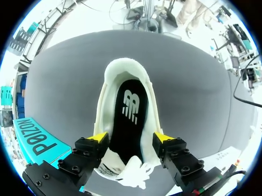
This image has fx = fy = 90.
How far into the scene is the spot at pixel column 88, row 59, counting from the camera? 20.6 cm
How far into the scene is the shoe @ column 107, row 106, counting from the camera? 12.5 cm
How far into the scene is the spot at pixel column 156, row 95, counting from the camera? 19.4 cm
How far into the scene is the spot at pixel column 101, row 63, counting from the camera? 20.3 cm
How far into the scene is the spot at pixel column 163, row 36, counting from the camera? 19.6 cm
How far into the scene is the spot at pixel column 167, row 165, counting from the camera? 6.2 cm
